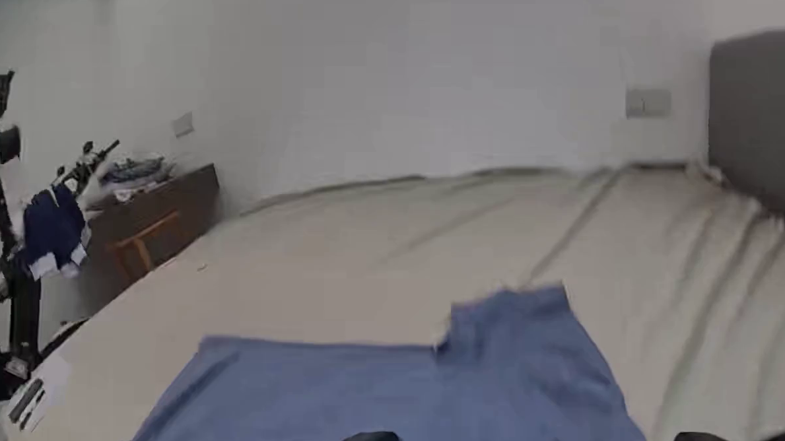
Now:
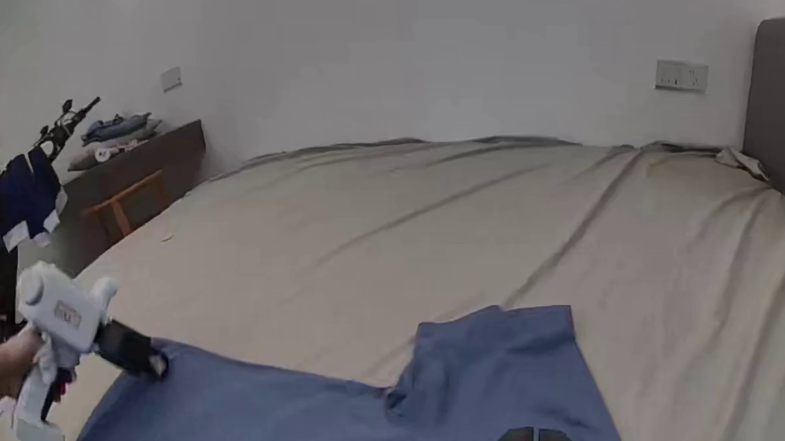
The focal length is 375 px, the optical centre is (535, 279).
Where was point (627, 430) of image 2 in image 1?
[612, 356]
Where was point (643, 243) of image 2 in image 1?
[619, 241]
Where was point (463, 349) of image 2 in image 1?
[488, 317]
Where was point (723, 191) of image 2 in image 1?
[688, 197]
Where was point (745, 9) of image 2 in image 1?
[695, 34]
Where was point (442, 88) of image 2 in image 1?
[440, 128]
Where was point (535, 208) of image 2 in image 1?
[531, 223]
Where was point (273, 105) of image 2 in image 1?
[283, 148]
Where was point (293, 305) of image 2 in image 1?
[344, 303]
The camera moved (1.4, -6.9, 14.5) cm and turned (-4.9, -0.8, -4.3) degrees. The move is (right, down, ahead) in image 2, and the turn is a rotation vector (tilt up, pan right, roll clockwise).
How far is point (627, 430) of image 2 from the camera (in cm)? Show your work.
Same point in image 1: (612, 356)
Lens distortion: too large to triangulate
Estimated depth ≈ 30.2 cm
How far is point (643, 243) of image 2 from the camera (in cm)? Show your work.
Same point in image 1: (619, 241)
Lens distortion: small
Corrected for the turn = (619, 241) rotated by (4.9, 0.8, 4.3) degrees = (629, 215)
Parallax in y = 215 - 243 = -28 px
Pixels from centre = 215 - 279 = -64 px
Depth = (focal length * move down - pixels from centre * move ahead) / parallax = (375 * (-6.9) - (-64) * 14.5) / (-28) = (-2587.5 - (-928)) / (-28) = -1659.5 / (-28) = 59.3 cm
